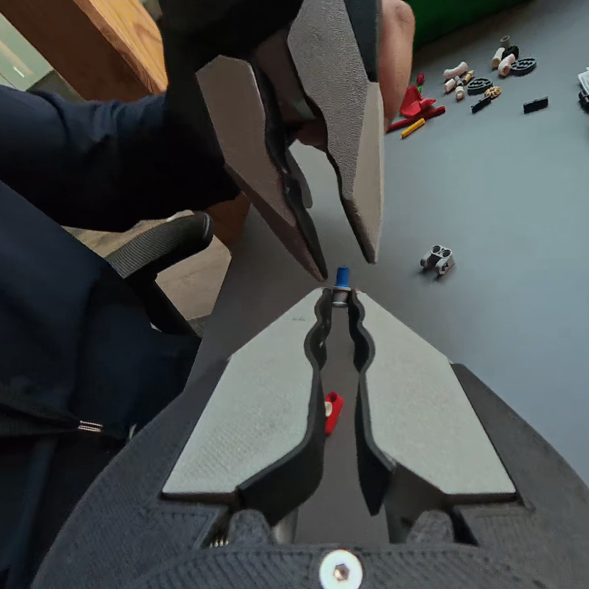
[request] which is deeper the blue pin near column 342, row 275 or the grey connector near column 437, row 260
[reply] grey connector
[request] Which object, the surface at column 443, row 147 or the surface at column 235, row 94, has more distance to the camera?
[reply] surface at column 443, row 147
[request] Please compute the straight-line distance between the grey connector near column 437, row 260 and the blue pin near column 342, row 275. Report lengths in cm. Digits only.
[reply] 9.8
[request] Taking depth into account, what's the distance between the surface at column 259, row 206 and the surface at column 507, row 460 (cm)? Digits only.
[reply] 12.8
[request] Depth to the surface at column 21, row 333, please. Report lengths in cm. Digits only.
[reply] 27.5
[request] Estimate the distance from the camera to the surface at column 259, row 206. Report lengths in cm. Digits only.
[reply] 15.6
